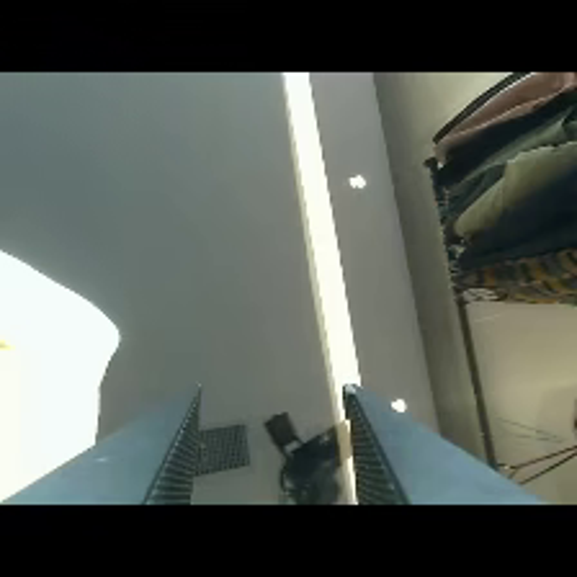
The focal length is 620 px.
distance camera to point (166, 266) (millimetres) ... 454
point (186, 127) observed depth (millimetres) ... 497
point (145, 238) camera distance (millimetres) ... 450
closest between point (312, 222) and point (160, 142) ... point (160, 142)
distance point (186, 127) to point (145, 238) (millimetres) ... 107
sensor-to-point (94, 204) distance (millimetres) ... 433
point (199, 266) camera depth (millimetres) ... 471
